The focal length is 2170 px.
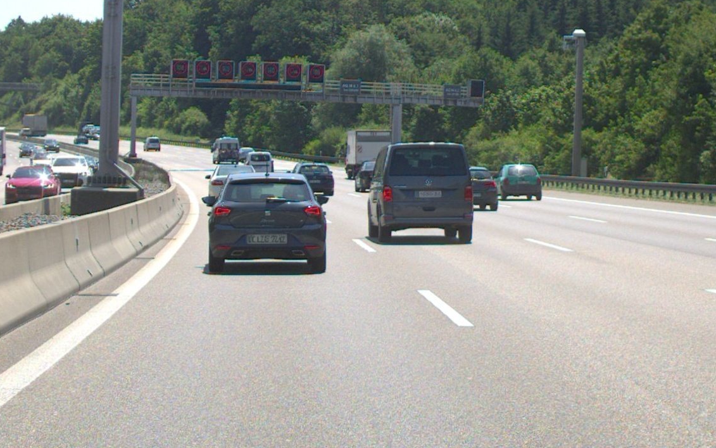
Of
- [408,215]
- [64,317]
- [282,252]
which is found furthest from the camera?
[408,215]

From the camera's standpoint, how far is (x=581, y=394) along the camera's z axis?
47.9 feet

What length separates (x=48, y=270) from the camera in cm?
2235

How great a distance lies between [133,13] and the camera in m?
47.4

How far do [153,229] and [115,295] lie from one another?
13.2 meters

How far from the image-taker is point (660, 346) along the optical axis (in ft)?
60.2

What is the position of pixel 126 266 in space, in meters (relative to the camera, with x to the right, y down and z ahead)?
(-3.21, 0.58, 30.04)

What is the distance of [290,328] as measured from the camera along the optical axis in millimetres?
20051

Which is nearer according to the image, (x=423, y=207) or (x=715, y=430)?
(x=715, y=430)

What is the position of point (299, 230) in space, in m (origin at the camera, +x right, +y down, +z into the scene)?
(-0.79, 0.10, 29.24)

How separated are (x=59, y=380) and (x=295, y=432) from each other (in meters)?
3.51

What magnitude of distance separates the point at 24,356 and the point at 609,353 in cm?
474

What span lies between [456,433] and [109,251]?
17088mm

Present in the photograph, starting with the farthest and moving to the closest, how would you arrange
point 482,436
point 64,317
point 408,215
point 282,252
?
point 408,215 > point 282,252 > point 64,317 > point 482,436

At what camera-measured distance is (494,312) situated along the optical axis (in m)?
22.3

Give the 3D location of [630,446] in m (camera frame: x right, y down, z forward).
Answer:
(1.50, 1.21, 11.92)

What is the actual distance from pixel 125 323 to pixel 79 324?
45 centimetres

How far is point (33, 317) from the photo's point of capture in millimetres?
19993

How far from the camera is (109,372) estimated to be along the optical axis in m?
16.0

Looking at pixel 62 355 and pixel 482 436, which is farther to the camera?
pixel 62 355

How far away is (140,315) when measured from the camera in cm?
2181

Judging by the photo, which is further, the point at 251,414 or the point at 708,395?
the point at 708,395

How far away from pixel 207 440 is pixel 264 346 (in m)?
6.21
